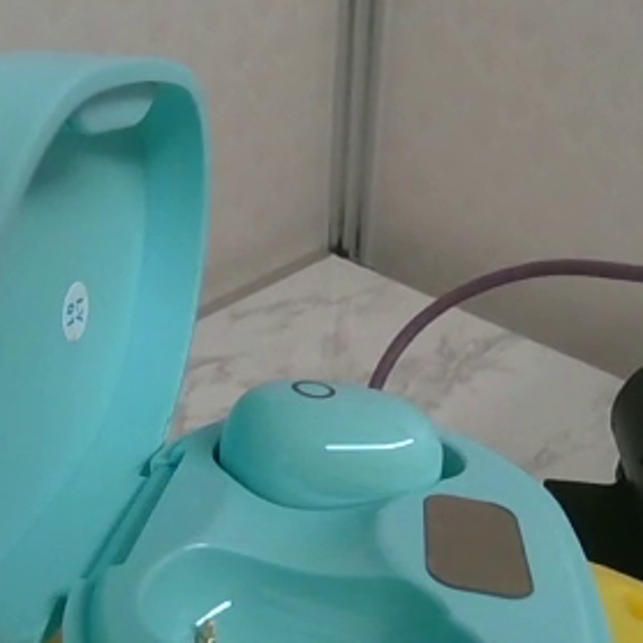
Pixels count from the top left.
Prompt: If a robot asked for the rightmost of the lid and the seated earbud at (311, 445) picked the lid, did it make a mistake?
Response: yes

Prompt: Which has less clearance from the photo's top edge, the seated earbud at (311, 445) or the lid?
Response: the lid

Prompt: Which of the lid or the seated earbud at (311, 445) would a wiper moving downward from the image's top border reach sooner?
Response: the lid

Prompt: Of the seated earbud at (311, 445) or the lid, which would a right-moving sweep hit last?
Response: the seated earbud

